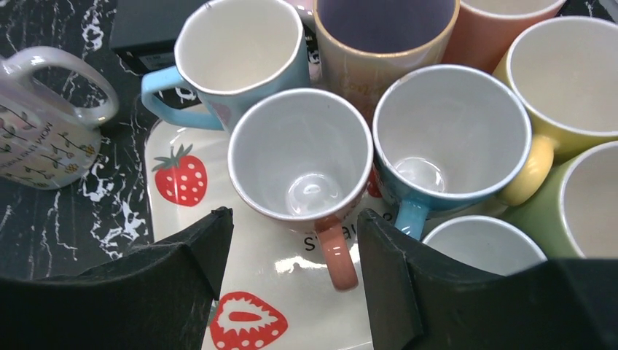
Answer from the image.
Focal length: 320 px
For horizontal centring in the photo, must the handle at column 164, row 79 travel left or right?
right
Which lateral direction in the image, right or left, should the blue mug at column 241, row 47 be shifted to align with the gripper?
right
